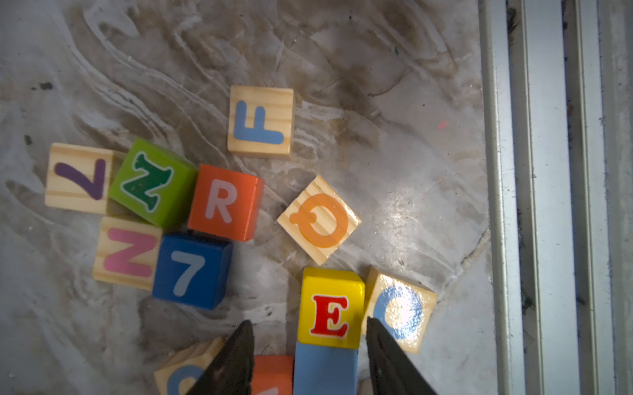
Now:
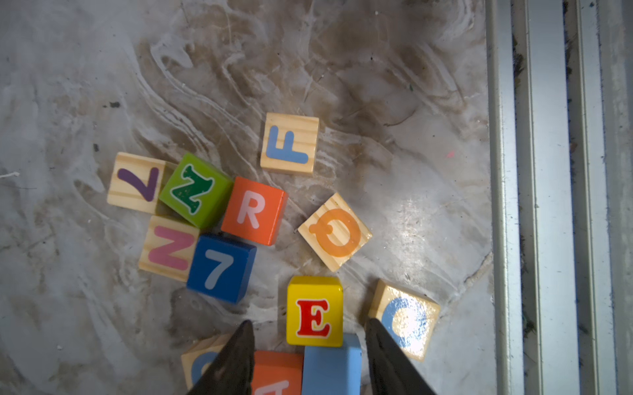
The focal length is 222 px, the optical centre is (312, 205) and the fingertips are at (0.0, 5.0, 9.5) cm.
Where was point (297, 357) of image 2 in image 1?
[287, 361]
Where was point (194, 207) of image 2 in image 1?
[152, 203]
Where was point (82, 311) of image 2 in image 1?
[34, 332]
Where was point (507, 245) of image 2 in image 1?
[504, 220]
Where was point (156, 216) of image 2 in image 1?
[108, 217]
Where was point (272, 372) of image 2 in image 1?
[260, 379]
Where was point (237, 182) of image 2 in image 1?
[202, 170]
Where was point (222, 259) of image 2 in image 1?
[191, 261]
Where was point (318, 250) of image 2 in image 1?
[301, 242]
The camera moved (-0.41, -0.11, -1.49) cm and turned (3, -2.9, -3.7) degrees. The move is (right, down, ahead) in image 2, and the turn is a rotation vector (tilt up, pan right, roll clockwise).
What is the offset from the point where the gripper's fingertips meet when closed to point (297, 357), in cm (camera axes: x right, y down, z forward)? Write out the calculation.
Match in image 1: (287, 361)
Lens distortion: small
With the camera's turn undone = (287, 361) rotated by (-3, 2.9, 3.7) degrees = (287, 376)
Parallax in y = 376 - 357 = 19 px
Pixels from centre = 376 - 205 = 171 px
Depth = (focal length · move down - pixels from centre · move ahead) / parallax = (222 · (-0.11) - 171 · (-1.49)) / 19 = (-24.42 - (-254.79)) / 19 = 230.37 / 19 = 12.1 cm
Right of the camera ≈ -0.8 cm
Down from the camera ≈ 7.7 cm
Offset = (right, down, depth) - fingertips = (-0.8, 7.7, 12.1) - (0.0, 5.0, 9.5) = (-0.8, 2.7, 2.6) cm
Would the fingertips close on that exact spot? no
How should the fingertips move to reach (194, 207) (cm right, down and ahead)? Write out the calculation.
Match in image 1: (152, 203)
Lens distortion: small
With the camera's turn undone = (152, 203) rotated by (-3, 2.9, 3.7) degrees = (169, 205)
Parallax in x = 169 - 194 = -25 px
Pixels from centre = 169 - 312 = -143 px
Depth = (focal length · move right - pixels from centre · move ahead) / parallax = (222 · (-0.41) - (-143) · (-1.49)) / (-25) = (-91.02 - 213.07) / (-25) = -304.09 / (-25) = 12.2 cm
Right of the camera = (x - centre x) · depth / focal length = (194 - 312) · 12.2 / 222 = -6.5 cm
Down from the camera = (y - centre y) · depth / focal length = (207 - 205) · 12.2 / 222 = 0.1 cm
Offset = (right, down, depth) - fingertips = (-6.5, 0.1, 12.2) - (0.0, 5.0, 9.5) = (-6.5, -4.9, 2.7) cm
Would the fingertips close on that exact spot? no
